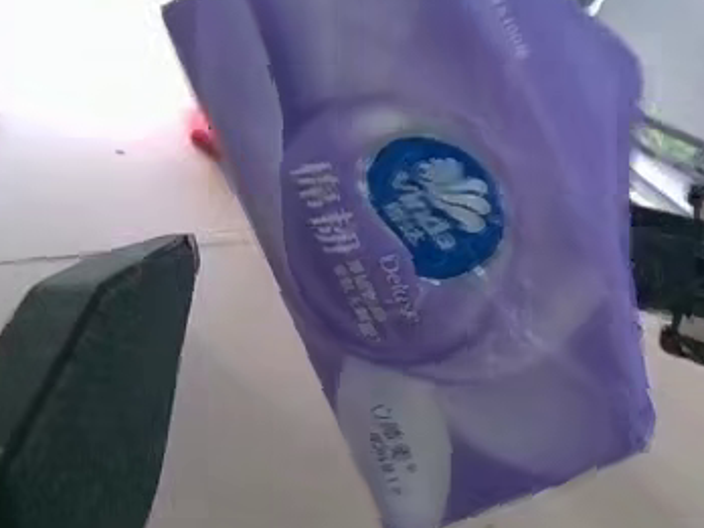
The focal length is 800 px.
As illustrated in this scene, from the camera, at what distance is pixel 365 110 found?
0.139 meters

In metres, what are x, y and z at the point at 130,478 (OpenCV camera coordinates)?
(-0.022, 0.021, 0.080)

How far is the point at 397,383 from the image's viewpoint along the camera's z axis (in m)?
0.150

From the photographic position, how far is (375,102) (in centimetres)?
13.8

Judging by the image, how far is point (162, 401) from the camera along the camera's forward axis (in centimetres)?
9.1

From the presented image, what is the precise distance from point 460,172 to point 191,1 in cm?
5.7

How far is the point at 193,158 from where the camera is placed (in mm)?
504

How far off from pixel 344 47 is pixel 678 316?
0.556 ft

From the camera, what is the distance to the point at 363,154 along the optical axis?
0.141m

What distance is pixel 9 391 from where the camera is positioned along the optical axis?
65mm

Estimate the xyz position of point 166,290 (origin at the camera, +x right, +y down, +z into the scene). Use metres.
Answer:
(-0.021, 0.003, 0.094)

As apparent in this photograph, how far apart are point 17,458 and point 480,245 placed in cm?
9.4

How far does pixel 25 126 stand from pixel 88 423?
406mm

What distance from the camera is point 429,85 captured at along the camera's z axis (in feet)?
0.443

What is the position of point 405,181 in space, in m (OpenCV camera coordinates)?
(0.010, -0.015, 0.140)

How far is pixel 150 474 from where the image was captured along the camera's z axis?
0.086 metres
